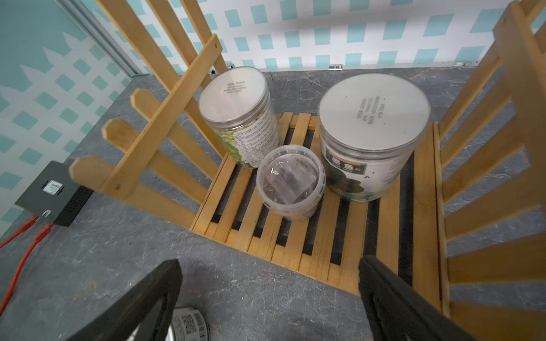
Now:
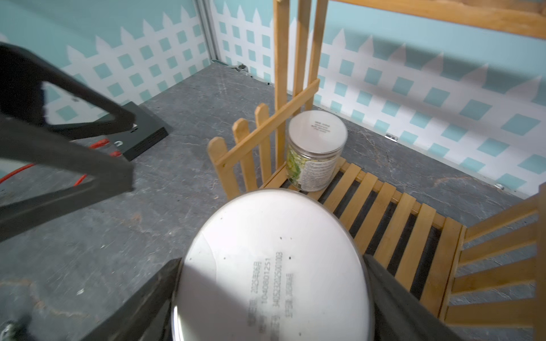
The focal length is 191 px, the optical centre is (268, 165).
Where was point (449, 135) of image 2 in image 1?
[390, 35]
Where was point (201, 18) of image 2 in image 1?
[94, 37]
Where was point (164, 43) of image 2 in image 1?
[64, 81]
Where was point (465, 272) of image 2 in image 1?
[451, 171]
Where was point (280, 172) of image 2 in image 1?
[227, 161]
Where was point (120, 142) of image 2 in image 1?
[48, 211]
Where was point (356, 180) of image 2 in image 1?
[309, 129]
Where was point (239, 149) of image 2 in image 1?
[130, 158]
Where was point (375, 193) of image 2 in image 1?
hidden
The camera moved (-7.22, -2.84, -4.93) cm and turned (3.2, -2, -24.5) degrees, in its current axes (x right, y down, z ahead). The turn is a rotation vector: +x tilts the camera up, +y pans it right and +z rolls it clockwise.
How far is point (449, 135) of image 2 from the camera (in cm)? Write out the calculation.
In image 1: (390, 35)
Lens distortion: small, but non-square pixels can throw off triangulation
Depth ≈ 38.7 cm
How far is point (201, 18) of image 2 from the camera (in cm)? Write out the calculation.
In image 1: (94, 37)
Lens distortion: small, but non-square pixels can throw off triangulation
Depth ≈ 61.1 cm
